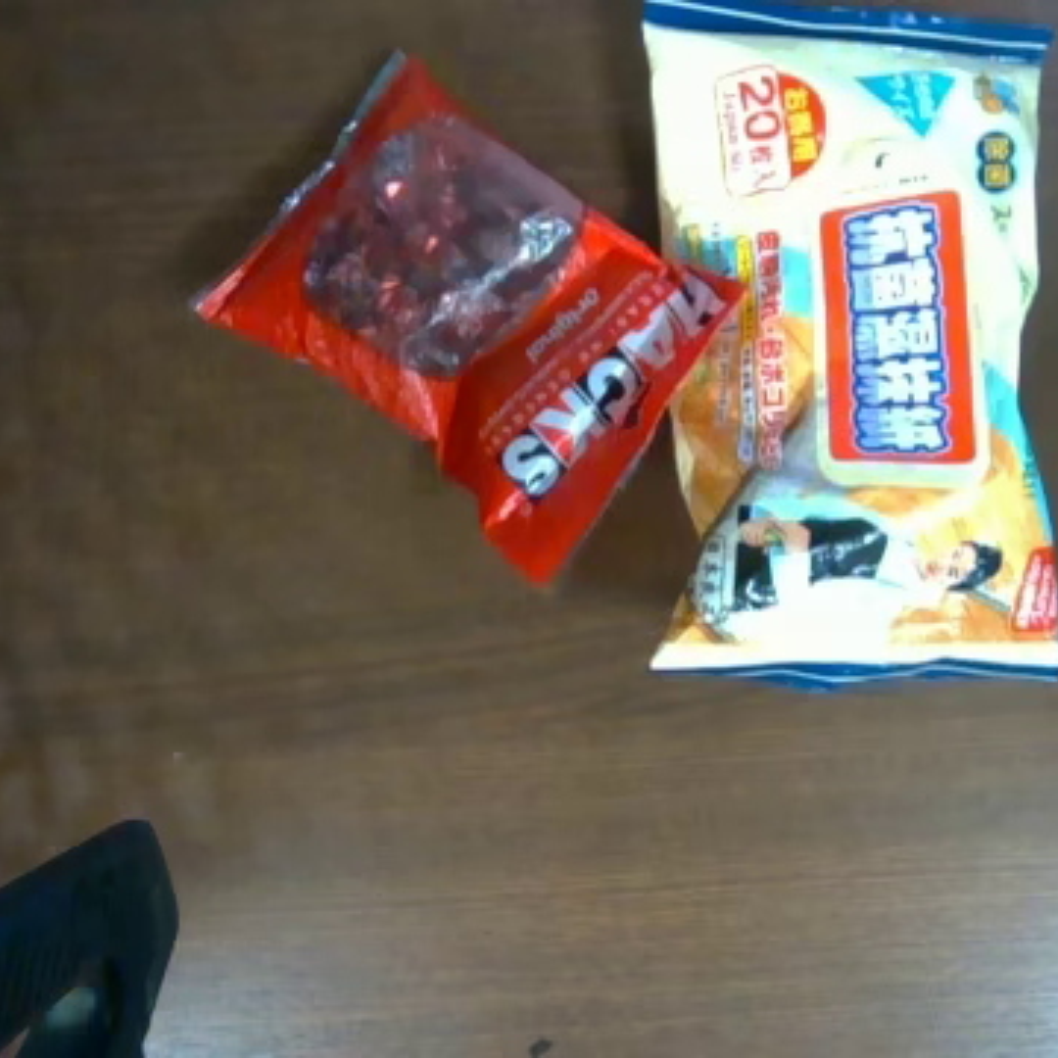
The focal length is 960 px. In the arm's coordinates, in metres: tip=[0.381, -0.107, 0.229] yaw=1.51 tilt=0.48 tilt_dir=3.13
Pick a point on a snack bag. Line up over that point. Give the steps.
Snack bag: at (439, 277)
Spot straight below the gripper: (656, 658)
Gap right in the picture ≈ -0.069 m
Gap up in the picture ≈ 0.118 m
Picture right, in the arm's axes = (cos(yaw), sin(yaw)) = (cos(1.51), sin(1.51)) = (0.061, 0.998)
Picture up, in the arm's axes = (-sin(yaw), cos(yaw)) = (-0.998, 0.061)
Move = gap right × picture right + gap up × picture up = -0.069 × (0.061, 0.998) + 0.118 × (-0.998, 0.061) = (-0.122, -0.062) m
New position = tip + move = (0.381, -0.107) + (-0.122, -0.062) = (0.259, -0.169) m
Length of the move = √((-0.122)² + (-0.062)²) = 0.137 m
Lined up before moving (within 0.02 m)? 0.137 ≥ 0.02, so no
